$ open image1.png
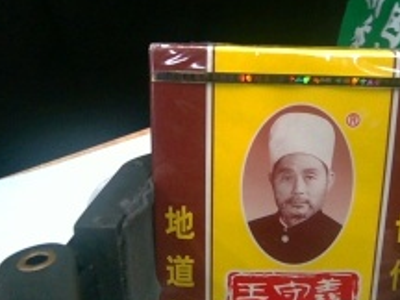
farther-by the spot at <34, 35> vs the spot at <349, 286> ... 1.00 meters
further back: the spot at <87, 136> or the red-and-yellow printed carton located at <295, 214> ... The spot at <87, 136>
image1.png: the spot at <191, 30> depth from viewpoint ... 1.23 meters
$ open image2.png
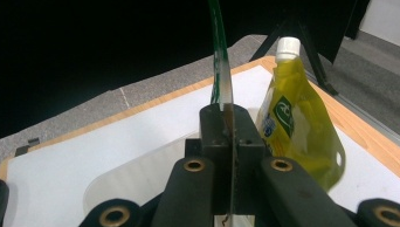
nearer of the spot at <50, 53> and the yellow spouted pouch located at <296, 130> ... The yellow spouted pouch located at <296, 130>
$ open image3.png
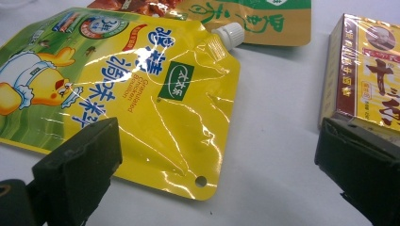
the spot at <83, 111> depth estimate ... 0.13 meters
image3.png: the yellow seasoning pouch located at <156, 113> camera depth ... 0.14 meters
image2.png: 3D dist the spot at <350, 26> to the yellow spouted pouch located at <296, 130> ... 1.83 meters
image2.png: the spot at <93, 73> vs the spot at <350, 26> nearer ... The spot at <93, 73>
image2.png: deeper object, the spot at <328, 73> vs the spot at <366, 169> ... The spot at <328, 73>
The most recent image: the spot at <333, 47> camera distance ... 0.18 meters
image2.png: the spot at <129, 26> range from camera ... 1.15 meters
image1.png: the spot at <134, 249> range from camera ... 0.07 meters
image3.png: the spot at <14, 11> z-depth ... 0.23 meters
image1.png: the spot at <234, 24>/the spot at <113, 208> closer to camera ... The spot at <113, 208>
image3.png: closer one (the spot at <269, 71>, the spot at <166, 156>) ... The spot at <166, 156>
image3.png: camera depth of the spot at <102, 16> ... 0.18 meters
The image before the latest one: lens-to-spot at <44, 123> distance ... 1.41 meters
